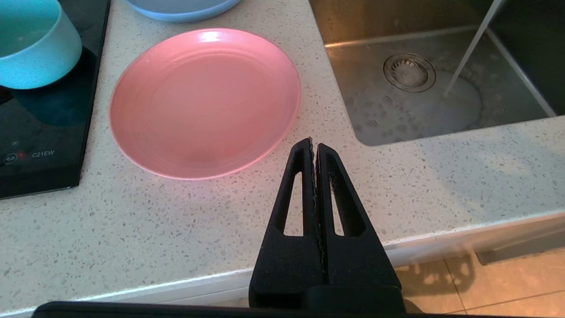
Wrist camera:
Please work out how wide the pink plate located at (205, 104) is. I'd say 204 mm.
